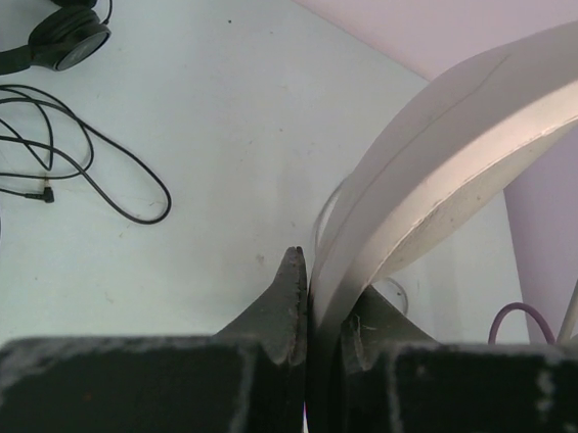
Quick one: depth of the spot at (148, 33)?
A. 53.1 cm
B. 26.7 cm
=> A. 53.1 cm
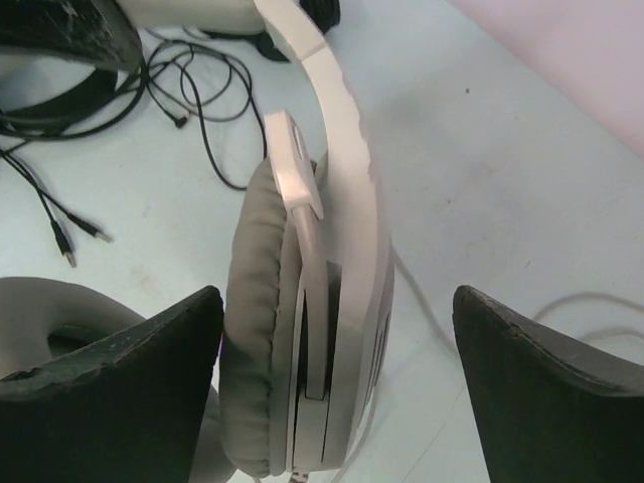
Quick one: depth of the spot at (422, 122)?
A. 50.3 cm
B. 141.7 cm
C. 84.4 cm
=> A. 50.3 cm
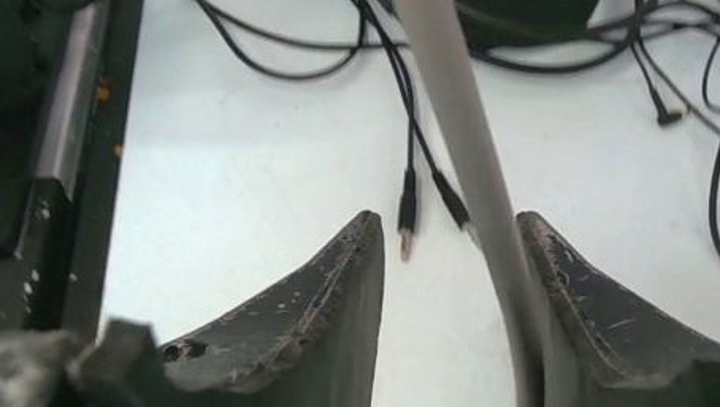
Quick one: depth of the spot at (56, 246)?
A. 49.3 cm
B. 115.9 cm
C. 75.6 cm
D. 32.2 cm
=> D. 32.2 cm
